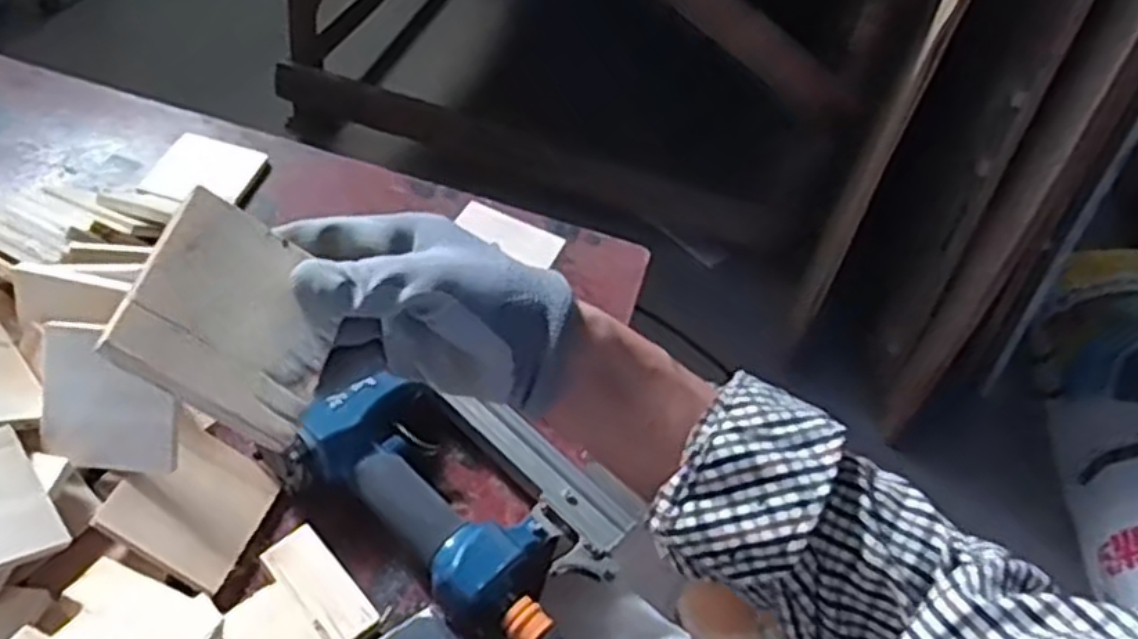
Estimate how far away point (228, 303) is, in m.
0.387
